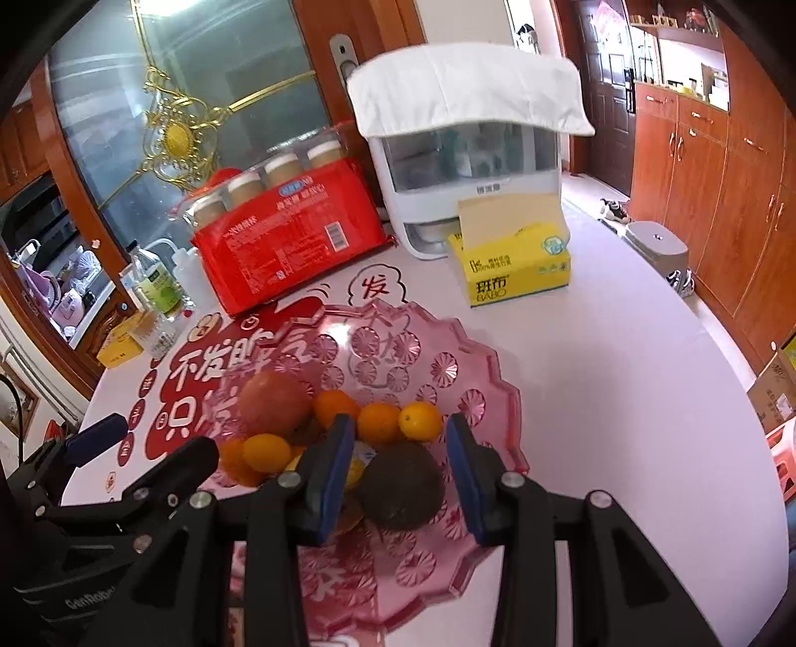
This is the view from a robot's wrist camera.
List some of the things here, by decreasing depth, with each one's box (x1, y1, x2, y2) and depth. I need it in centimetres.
1. clear plastic bottle: [126, 240, 187, 319]; 46.6 cm
2. clear plastic bottle: [172, 247, 218, 313]; 45.6 cm
3. red plastic package: [193, 159, 388, 316]; 40.4 cm
4. yellow tissue box: [448, 222, 571, 307]; 30.6 cm
5. small orange fruit: [313, 390, 360, 431]; 24.9 cm
6. small orange fruit: [357, 403, 403, 447]; 23.3 cm
7. small orange fruit: [399, 402, 443, 442]; 21.7 cm
8. small orange fruit: [243, 434, 292, 474]; 19.4 cm
9. dark round fruit: [358, 442, 444, 532]; 16.5 cm
10. pink plastic fruit bowl: [205, 299, 528, 639]; 15.6 cm

